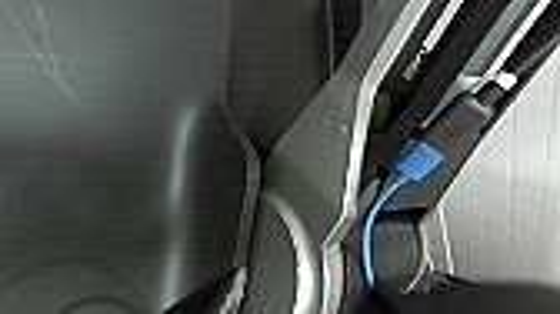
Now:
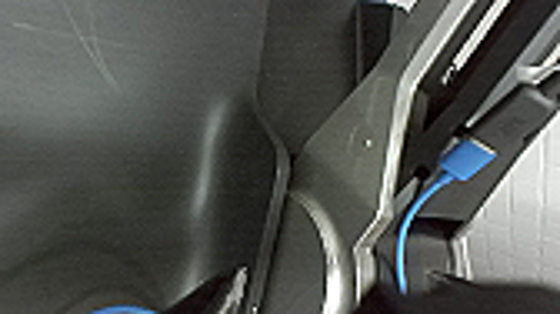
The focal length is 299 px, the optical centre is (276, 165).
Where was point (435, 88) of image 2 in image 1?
[396, 87]
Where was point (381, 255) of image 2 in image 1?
[348, 248]
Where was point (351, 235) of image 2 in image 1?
[318, 233]
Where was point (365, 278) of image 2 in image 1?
[331, 273]
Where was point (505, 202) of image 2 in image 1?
[478, 172]
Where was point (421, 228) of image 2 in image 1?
[388, 216]
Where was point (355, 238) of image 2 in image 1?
[321, 238]
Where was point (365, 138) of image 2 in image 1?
[330, 141]
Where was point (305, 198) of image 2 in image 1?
[275, 199]
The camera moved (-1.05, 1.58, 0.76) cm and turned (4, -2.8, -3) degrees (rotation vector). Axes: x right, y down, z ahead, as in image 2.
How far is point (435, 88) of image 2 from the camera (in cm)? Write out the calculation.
Match in image 1: (396, 87)
Lens distortion: small
With the camera's turn undone = (396, 87) rotated by (-4, 2.8, 3) degrees = (415, 114)
Parallax in y = 114 - 88 = 26 px
Pixels from centre = 114 - 165 = -51 px
Depth = (focal length * move down - pixels from centre * move ahead) / parallax = (299 * 1.58 - (-51) * 0.76) / 26 = (472.42 - (-38.76)) / 26 = 511.18 / 26 = 19.7 cm
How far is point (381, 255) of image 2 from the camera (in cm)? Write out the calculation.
Match in image 1: (348, 248)
Lens distortion: small
With the camera's turn undone = (348, 248) rotated by (-4, 2.8, 3) degrees = (360, 276)
Parallax in x = 360 - 381 = -21 px
Pixels from centre = 360 - 276 = 84 px
Depth = (focal length * move right - pixels from centre * move ahead) / parallax = (299 * (-1.05) - 84 * 0.76) / (-21) = (-313.95 - 63.84) / (-21) = -377.79 / (-21) = 18.0 cm
